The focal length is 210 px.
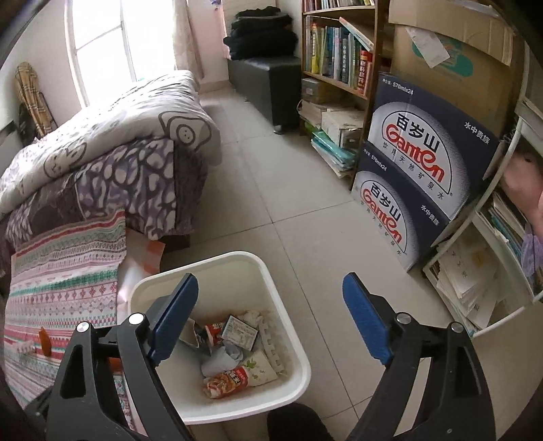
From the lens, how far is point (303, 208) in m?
0.722

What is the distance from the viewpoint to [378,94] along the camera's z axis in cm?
44.8

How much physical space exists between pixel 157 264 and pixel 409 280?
69.4 cm

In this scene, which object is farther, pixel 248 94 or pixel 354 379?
pixel 248 94

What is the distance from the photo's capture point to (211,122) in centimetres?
52.1

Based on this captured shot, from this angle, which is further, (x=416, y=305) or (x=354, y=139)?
(x=354, y=139)

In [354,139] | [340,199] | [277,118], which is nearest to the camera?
[354,139]

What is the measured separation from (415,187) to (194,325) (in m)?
0.612

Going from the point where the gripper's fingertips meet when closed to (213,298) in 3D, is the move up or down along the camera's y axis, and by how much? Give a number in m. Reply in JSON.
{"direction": "down", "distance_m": 0.097}

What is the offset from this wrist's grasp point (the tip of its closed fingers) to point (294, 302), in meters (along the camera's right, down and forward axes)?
(0.059, 0.174, 0.387)

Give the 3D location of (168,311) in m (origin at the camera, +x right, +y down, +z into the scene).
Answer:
(-0.044, 0.039, 0.076)

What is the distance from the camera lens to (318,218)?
2.269 feet

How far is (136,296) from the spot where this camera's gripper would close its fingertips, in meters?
0.260

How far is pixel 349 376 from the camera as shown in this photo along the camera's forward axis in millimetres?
380

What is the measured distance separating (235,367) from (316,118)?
93.3 centimetres

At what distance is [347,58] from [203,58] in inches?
73.05

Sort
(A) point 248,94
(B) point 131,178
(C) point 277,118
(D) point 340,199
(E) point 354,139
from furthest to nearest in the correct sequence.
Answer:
(A) point 248,94 > (C) point 277,118 > (D) point 340,199 > (E) point 354,139 > (B) point 131,178

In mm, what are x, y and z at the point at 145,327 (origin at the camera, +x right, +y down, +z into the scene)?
(-50, 42, 64)

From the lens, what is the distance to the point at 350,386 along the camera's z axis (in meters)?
0.361

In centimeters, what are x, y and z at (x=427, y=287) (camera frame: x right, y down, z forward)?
(48.2, 20.4, 49.4)

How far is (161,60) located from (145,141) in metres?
2.140

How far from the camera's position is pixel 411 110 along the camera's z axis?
0.366 meters

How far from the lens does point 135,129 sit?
0.380 metres

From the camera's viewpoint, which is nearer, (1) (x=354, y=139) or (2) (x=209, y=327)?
(2) (x=209, y=327)

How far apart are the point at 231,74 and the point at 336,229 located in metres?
1.870

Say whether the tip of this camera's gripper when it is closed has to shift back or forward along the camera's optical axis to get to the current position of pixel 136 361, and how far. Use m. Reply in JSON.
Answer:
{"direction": "back", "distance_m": 0.084}

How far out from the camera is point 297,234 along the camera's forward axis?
2.144ft
